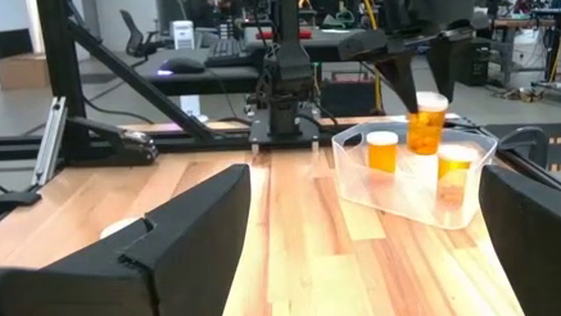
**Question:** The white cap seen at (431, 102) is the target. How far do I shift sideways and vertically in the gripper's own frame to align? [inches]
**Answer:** To line the gripper up with the white cap seen at (431, 102) in its own frame, it should move 4.2in right and 4.3in down.

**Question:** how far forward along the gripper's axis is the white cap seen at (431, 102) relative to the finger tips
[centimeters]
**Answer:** In the gripper's forward direction, the gap from the tips to the white cap seen at (431, 102) measures 36.8cm.

